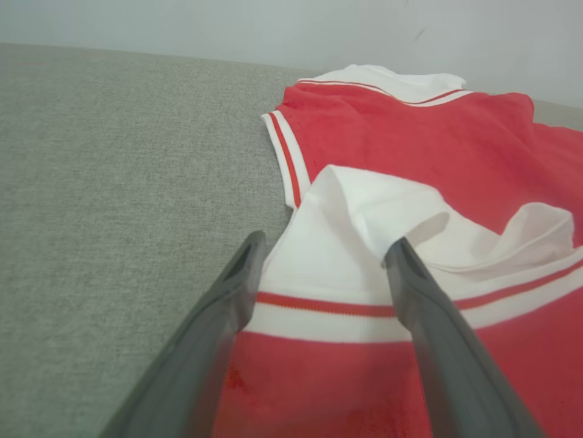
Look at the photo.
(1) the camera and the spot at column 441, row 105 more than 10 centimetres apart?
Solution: Yes
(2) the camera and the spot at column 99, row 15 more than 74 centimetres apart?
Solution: No
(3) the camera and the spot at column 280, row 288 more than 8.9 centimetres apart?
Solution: Yes
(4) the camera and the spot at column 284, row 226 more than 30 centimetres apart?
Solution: No
